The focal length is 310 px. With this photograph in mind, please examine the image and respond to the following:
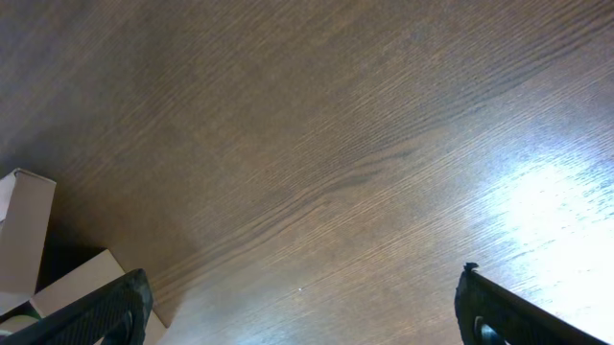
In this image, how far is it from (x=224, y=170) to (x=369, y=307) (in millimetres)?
227

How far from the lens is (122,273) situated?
1.291ft

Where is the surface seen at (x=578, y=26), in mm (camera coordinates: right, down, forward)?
(231, -122, 260)

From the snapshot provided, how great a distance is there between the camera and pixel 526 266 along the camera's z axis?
31.8cm

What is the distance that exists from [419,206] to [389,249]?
58 millimetres

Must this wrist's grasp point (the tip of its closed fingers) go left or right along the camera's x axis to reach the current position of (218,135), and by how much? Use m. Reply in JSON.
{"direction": "left", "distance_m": 0.091}

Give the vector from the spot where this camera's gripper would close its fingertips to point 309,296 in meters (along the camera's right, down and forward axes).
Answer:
(0.006, 0.113, 0.270)

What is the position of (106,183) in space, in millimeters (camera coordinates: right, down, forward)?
(-235, 15, 369)

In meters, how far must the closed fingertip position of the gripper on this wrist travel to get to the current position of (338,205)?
0.239

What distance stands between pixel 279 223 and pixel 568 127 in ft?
0.960

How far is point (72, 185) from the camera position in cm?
37.7

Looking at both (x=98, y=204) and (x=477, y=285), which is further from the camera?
(x=98, y=204)

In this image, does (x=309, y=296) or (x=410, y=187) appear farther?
(x=309, y=296)

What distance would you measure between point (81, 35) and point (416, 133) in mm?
364

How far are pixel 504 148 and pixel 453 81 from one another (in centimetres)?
8.0

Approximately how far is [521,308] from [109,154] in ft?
1.317

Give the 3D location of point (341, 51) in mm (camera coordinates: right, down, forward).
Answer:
(35, -113, 293)

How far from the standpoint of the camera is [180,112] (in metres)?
0.332

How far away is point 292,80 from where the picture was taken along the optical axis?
30.6 centimetres

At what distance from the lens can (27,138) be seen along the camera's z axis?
370mm

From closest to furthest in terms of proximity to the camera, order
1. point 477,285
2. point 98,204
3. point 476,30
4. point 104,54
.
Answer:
1. point 477,285
2. point 476,30
3. point 104,54
4. point 98,204

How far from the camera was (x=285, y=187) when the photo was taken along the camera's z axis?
335mm

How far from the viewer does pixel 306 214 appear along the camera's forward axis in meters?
0.339

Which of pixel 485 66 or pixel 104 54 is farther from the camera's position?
pixel 104 54

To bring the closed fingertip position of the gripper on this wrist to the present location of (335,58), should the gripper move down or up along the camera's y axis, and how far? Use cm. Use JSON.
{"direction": "up", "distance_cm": 14.2}

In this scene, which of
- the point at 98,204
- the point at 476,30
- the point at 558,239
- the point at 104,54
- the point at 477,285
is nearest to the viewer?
the point at 477,285

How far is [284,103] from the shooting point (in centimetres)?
31.3
